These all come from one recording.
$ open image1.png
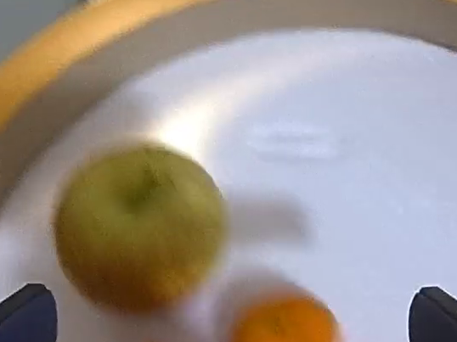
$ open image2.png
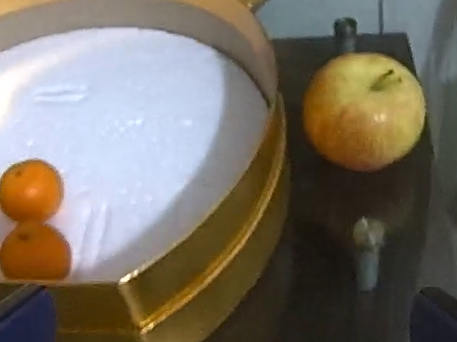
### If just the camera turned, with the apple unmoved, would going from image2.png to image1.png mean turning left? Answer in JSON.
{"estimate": "no"}

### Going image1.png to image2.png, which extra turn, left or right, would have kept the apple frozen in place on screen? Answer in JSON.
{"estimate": "right"}

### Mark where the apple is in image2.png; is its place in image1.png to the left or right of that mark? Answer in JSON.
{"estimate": "left"}

